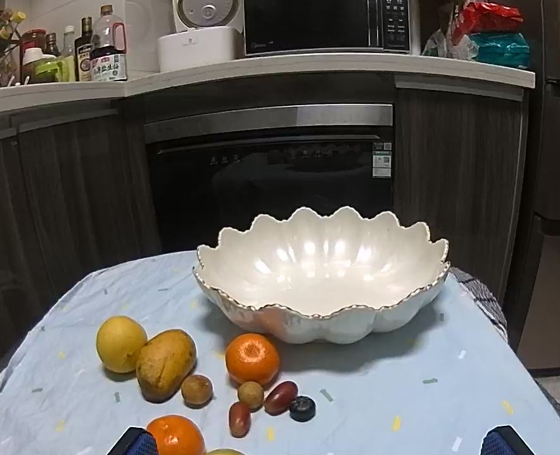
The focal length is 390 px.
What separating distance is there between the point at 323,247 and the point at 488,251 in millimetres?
599

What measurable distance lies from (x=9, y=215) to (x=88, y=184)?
245 millimetres

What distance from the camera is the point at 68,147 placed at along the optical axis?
0.675 metres

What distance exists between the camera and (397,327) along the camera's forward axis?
34.0 centimetres

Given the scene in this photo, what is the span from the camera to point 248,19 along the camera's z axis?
3.176 ft

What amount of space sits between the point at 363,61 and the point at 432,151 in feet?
0.859

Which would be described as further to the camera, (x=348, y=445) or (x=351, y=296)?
(x=351, y=296)

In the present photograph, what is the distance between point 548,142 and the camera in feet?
2.388

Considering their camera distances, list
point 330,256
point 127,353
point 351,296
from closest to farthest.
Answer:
point 127,353 → point 351,296 → point 330,256

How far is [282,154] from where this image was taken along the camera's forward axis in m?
0.897

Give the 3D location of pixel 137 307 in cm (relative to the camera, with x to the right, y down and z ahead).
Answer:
(-18.4, 9.4, 47.1)

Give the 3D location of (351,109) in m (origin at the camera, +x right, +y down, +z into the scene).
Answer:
(0.152, -0.270, 0.845)

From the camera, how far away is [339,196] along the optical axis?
0.915 metres

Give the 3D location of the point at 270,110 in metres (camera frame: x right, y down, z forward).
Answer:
(-0.025, -0.269, 0.866)

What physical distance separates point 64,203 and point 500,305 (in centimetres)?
109.5

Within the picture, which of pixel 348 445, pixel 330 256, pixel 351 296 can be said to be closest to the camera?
pixel 348 445

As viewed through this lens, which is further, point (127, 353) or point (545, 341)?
point (545, 341)

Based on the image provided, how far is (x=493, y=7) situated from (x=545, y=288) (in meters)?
0.696

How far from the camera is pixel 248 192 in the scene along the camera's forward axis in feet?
3.075

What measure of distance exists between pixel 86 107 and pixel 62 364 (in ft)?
1.880

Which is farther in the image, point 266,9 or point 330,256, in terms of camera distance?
point 266,9

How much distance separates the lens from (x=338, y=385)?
30.7 cm

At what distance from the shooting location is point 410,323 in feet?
1.253
